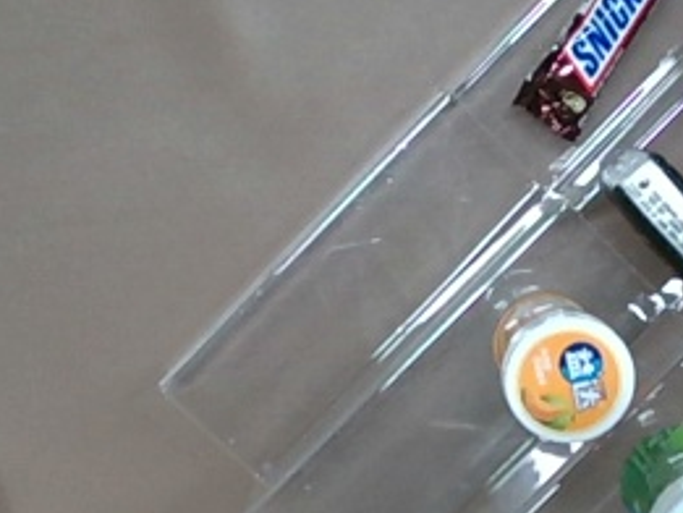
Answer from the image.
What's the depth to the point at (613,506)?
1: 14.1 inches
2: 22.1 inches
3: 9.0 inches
2: 22.1 inches
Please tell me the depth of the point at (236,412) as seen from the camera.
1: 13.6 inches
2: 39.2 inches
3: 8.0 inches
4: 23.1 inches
4: 23.1 inches
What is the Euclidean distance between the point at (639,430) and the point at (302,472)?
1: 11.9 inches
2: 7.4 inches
2: 7.4 inches
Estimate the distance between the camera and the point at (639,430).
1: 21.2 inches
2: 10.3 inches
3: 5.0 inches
1: 21.2 inches
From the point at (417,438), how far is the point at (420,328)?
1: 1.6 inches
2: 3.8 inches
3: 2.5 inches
3: 2.5 inches
